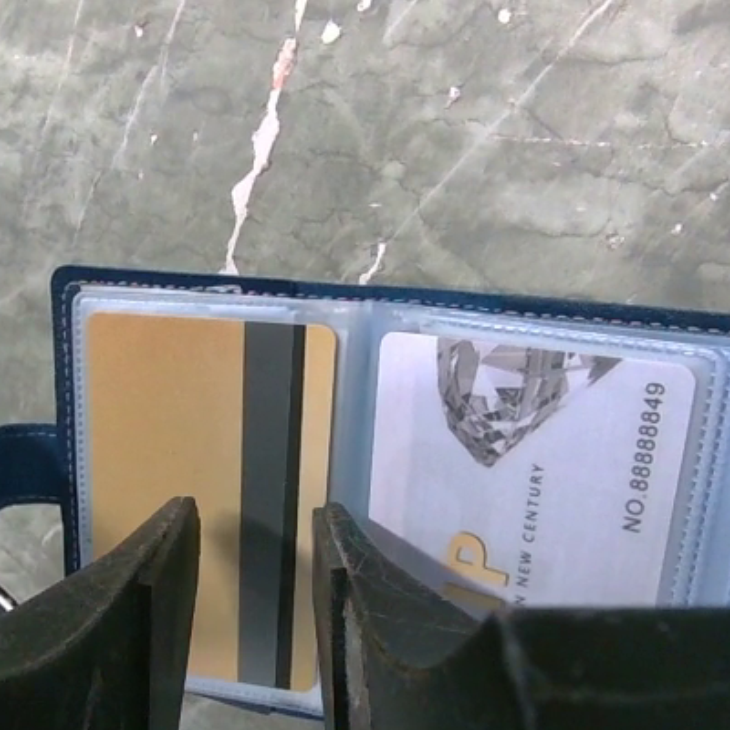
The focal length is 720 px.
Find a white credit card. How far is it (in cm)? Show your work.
Location: (526, 469)
Opposite edges: (373, 460), (677, 483)
Size in pixels = √((677 - 373)² + (483 - 460)²) = 305 px
Actual size ≈ 5.3 cm
Depth = focal length · actual size / size in pixels = 720 · 5.3 / 305 = 12.5 cm
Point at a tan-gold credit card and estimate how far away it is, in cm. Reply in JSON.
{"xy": [208, 411], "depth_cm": 15.5}
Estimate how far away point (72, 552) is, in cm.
17.6
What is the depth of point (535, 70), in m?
0.125
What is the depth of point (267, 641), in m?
0.165
